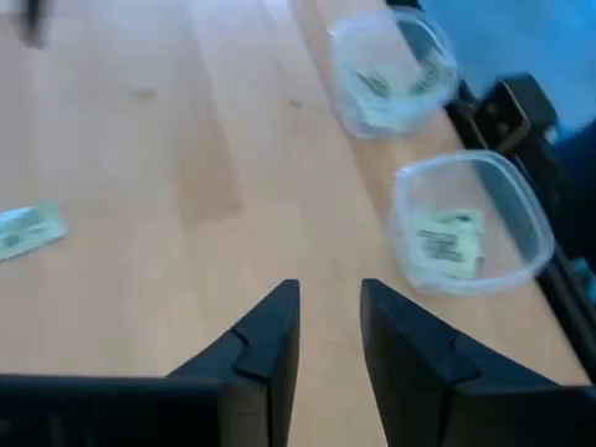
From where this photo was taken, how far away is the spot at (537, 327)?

28.3 centimeters.

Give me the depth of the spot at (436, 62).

30.1 centimeters.

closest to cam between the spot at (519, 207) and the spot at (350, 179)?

The spot at (519, 207).

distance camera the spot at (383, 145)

32.9 centimeters.

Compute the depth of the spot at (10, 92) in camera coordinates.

31.4 centimeters.

